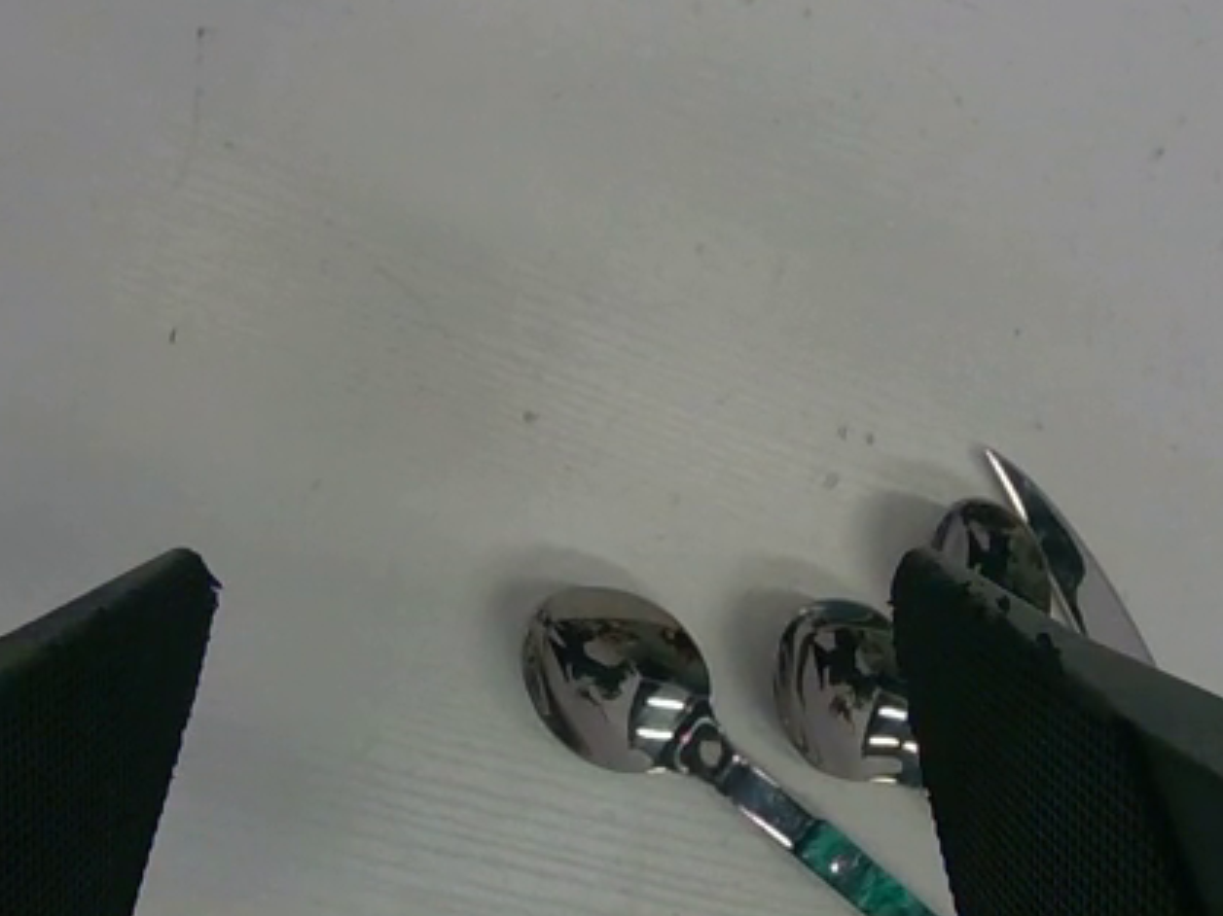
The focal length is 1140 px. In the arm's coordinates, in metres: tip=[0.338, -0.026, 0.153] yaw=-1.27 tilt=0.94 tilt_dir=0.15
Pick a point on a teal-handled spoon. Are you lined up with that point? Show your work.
Teal-handled spoon: at (617, 675)
Spot straight below the gripper: (441, 583)
Error right in the image: about 0.039 m
Error up in the image: about -0.020 m
Image right, in the arm's axes = (cos(yaw), sin(yaw)) = (cos(-1.27), sin(-1.27)) = (0.296, -0.955)
Image up, in the arm's axes = (-sin(yaw), cos(yaw)) = (0.955, 0.296)
Move = error right * image right + error up * image up = 0.039 * (0.296, -0.955) + (-0.020) * (0.955, 0.296) = (-0.008, -0.043) m
New position = tip + move = (0.338, -0.026) + (-0.008, -0.043) = (0.330, -0.069) m
Length of the move = sqrt((-0.008)^2 + (-0.043)^2) = 0.044 m
Lined up (within 0.02 m)? 0.044 >= 0.02, so no
